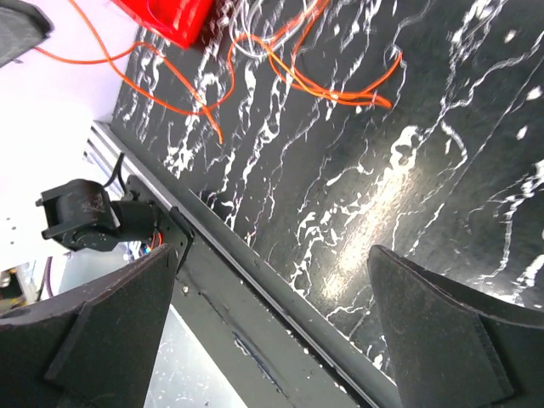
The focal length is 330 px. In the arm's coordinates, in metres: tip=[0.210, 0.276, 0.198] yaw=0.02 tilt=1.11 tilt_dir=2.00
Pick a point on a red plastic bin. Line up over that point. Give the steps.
Red plastic bin: at (178, 20)
Spot straight below the gripper: (406, 243)
Error right in the picture: about -0.262 m
Error up in the picture: about 0.296 m
Picture right, in the arm's axes = (cos(yaw), sin(yaw)) = (cos(0.02), sin(0.02)) = (1.000, 0.020)
Picture up, in the arm's axes = (-sin(yaw), cos(yaw)) = (-0.020, 1.000)
Move = error right * picture right + error up * picture up = -0.262 * (1.000, 0.020) + 0.296 * (-0.020, 1.000) = (-0.268, 0.291) m
Goal = tip + move = (0.210, 0.276) + (-0.268, 0.291) = (-0.058, 0.567) m
Length of the move = sqrt((-0.268)^2 + 0.291^2) = 0.396 m
Lined up before moving (within 0.02 m)? 0.396 >= 0.02, so no
